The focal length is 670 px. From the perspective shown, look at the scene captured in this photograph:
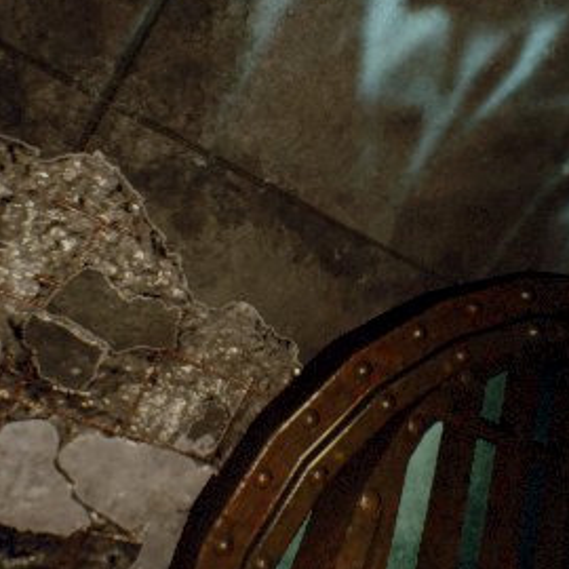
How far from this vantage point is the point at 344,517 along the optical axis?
2.36 m

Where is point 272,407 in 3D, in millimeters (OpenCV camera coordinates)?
(-28, 443, 2617)

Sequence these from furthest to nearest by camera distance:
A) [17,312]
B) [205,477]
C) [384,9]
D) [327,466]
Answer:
[205,477] > [327,466] > [17,312] > [384,9]

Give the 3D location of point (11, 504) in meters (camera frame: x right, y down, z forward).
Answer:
(-0.91, 0.72, 2.51)

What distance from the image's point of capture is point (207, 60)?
2178 mm

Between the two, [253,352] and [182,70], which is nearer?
[182,70]

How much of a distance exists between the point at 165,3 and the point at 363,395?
153 cm

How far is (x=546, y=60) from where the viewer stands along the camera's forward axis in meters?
2.20

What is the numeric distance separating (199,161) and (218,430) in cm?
103

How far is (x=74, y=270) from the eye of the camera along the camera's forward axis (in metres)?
2.37

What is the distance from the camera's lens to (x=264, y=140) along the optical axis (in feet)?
7.67

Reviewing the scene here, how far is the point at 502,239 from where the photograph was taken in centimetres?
267

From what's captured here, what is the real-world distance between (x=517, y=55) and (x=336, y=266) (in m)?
1.02

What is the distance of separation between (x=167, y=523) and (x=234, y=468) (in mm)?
358

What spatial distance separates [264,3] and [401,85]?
1.80ft

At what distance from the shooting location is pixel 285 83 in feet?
7.35

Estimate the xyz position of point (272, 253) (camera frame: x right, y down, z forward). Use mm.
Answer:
(-31, -128, 2522)

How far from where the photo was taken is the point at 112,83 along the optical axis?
85.8 inches

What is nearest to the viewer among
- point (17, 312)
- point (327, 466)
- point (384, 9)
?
point (384, 9)

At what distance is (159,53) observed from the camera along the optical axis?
7.05 ft

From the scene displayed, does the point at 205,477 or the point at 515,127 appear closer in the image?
the point at 515,127

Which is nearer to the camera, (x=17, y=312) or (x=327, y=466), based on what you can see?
(x=17, y=312)

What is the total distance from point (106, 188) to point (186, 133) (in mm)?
322
